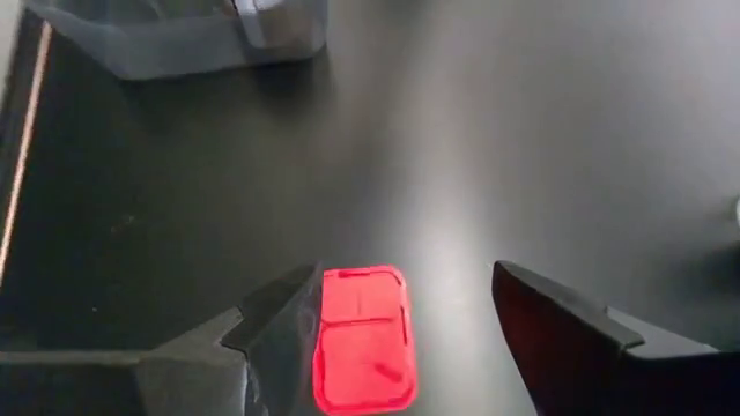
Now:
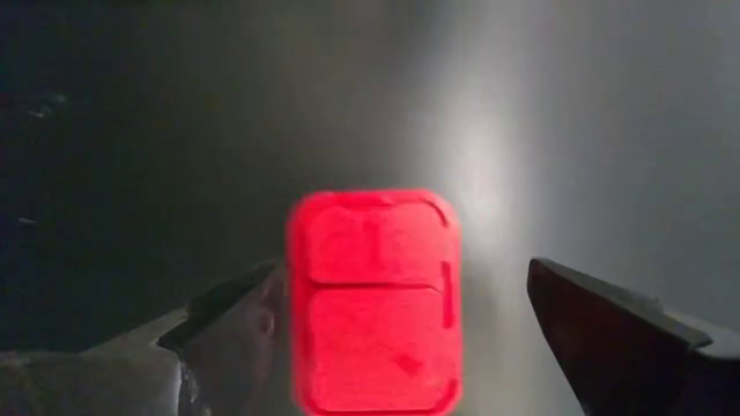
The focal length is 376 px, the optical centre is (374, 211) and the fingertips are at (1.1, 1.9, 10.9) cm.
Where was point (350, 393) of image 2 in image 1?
[348, 392]
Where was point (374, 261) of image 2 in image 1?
[359, 307]
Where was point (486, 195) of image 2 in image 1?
[424, 264]
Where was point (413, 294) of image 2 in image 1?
[383, 325]
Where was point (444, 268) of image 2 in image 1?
[400, 309]
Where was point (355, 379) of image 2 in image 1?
[350, 382]
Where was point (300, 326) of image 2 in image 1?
[318, 345]
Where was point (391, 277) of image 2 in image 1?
[370, 316]
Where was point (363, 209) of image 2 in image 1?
[352, 278]
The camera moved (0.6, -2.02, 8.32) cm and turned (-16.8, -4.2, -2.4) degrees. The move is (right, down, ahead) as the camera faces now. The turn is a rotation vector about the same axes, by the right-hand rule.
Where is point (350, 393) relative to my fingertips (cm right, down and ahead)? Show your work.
In image 1: (348, 392)
Lens distortion: small
With the camera's turn undone = (348, 392) rotated by (16.8, 4.2, 2.4) degrees = (372, 269)
Parallax in y = 269 - 393 = -124 px
Pixels from centre = 269 - 211 = 58 px
Depth = (focal length * move down - pixels from centre * move ahead) / parallax = (376 * (-2.02) - 58 * 8.32) / (-124) = (-759.52 - 482.56) / (-124) = -1242.08 / (-124) = 10.0 cm
Right of the camera = (x - centre x) * depth / focal length = (350 - 374) * 10.0 / 376 = -0.6 cm
Down from the camera = (y - centre y) * depth / focal length = (393 - 211) * 10.0 / 376 = 4.8 cm
Offset = (right, down, depth) - fingertips = (-0.6, 4.8, 10.0) - (1.1, 1.9, 10.9) = (-1.7, 2.9, -0.9) cm
Is that point where the fingertips would close? no
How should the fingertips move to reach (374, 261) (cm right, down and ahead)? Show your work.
In image 1: (359, 307)
Lens distortion: small
With the camera's turn undone = (359, 307) rotated by (16.8, 4.2, 2.4) degrees = (385, 195)
Parallax in y = 195 - 261 = -66 px
Pixels from centre = 195 - 211 = -16 px
Depth = (focal length * move down - pixels from centre * move ahead) / parallax = (376 * (-2.02) - (-16) * 8.32) / (-66) = (-759.52 - (-133.12)) / (-66) = -626.4 / (-66) = 9.5 cm
Right of the camera = (x - centre x) * depth / focal length = (374 - 374) * 9.5 / 376 = 0.0 cm
Down from the camera = (y - centre y) * depth / focal length = (261 - 211) * 9.5 / 376 = 1.3 cm
Offset = (right, down, depth) - fingertips = (0.0, 1.3, 9.5) - (1.1, 1.9, 10.9) = (-1.1, -0.6, -1.4) cm
Is that point where the fingertips would close? maybe
